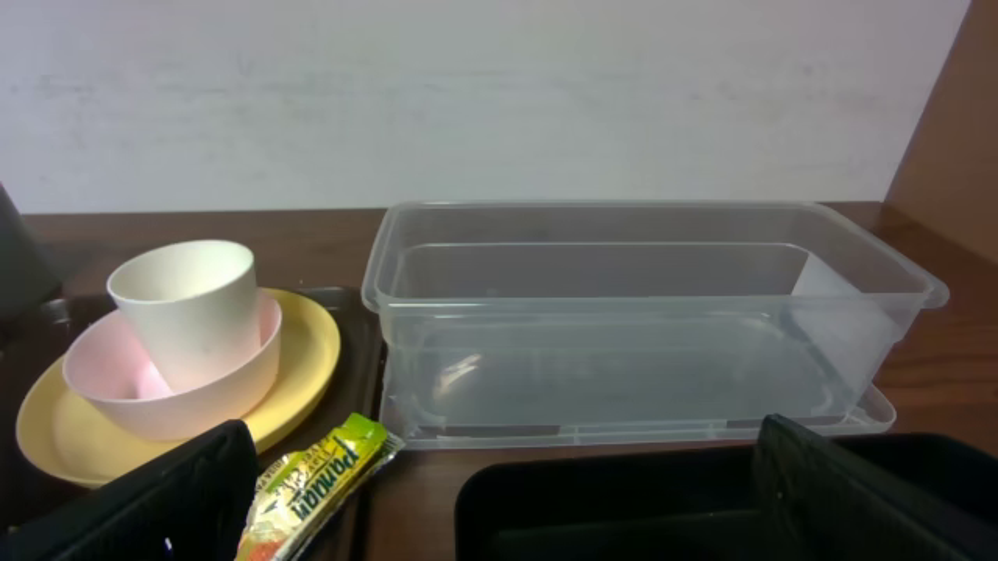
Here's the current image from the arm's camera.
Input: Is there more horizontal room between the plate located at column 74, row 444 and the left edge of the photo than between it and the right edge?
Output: no
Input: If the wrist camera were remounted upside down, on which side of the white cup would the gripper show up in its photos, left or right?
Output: left
